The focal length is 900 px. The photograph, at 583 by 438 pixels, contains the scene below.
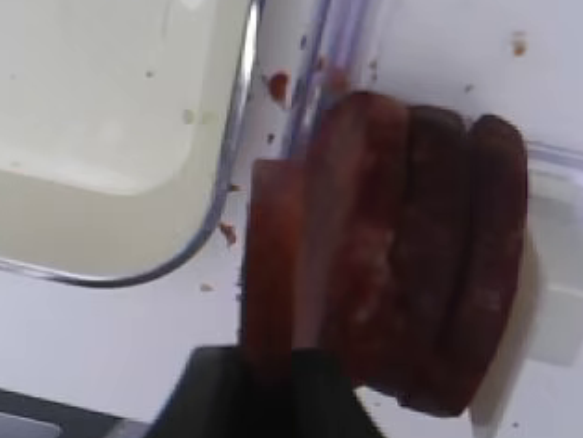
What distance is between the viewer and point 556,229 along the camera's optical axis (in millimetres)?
185

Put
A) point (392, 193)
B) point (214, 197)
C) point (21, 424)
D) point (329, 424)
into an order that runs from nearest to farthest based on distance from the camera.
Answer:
point (329, 424) < point (392, 193) < point (214, 197) < point (21, 424)

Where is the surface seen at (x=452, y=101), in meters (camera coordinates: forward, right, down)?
(0.197, 0.035, -0.026)

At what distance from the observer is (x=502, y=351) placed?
0.536 feet

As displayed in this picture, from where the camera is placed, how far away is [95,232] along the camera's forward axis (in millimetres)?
206

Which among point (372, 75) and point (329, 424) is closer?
point (329, 424)

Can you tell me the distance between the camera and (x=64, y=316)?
0.779 feet

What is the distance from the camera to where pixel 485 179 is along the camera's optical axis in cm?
16.0

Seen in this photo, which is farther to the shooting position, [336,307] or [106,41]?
[106,41]

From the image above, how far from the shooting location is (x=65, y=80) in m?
0.201

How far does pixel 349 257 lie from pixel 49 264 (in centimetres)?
7.7

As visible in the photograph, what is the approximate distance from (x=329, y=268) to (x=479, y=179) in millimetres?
31

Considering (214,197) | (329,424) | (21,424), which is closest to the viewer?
(329,424)

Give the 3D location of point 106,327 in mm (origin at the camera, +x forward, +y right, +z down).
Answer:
(239, -48, 28)

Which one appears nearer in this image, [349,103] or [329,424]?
[329,424]

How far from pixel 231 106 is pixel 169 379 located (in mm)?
97

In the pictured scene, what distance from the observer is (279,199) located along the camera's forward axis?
124 mm

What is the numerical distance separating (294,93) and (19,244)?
70 mm

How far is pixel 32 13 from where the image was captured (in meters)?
0.193

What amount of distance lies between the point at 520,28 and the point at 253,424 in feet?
0.370

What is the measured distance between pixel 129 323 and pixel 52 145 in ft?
0.177

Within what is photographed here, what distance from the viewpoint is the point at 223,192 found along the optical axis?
187mm

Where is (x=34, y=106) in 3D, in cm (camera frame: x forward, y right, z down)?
(20.4, -5.9, -2.6)
